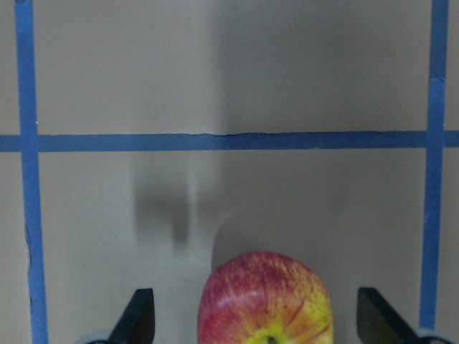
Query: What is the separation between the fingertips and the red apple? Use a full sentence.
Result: Measured at the fingertips, my distance to the red apple is 0.7 in.
